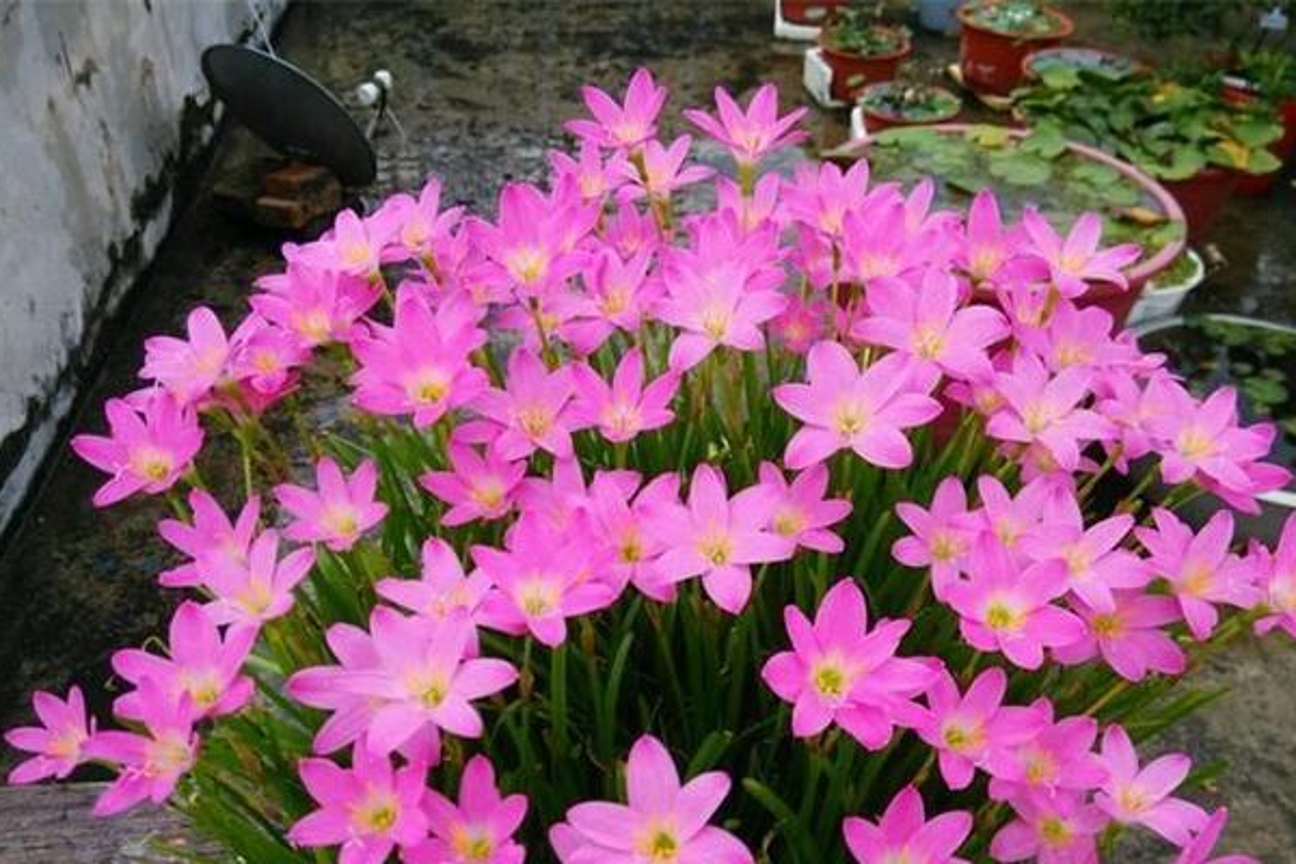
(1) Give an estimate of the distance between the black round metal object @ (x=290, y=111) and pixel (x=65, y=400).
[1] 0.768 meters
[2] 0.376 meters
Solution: 1
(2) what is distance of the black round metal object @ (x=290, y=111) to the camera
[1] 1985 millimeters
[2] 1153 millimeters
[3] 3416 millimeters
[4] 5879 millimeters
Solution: 3
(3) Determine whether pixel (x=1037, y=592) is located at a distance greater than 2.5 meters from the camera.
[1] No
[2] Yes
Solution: 1
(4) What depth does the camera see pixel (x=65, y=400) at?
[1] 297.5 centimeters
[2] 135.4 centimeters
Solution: 1
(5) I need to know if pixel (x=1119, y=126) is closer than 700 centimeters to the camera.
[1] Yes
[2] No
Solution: 1
